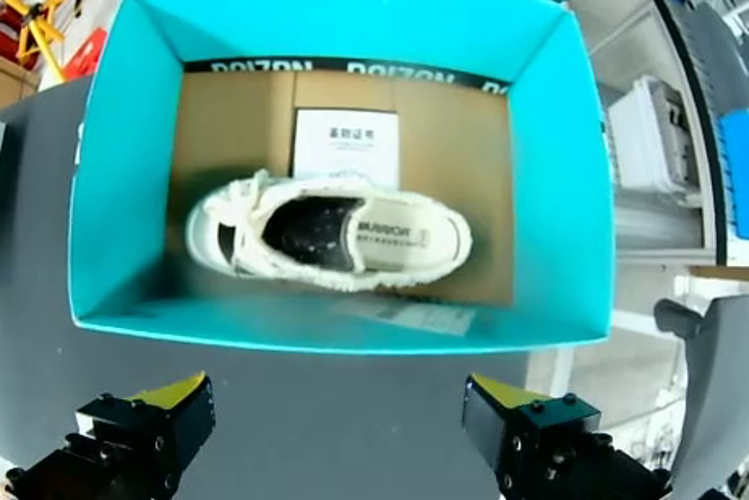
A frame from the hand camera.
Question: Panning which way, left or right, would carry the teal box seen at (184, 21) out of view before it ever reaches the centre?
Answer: right

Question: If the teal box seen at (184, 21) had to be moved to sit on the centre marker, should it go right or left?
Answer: right

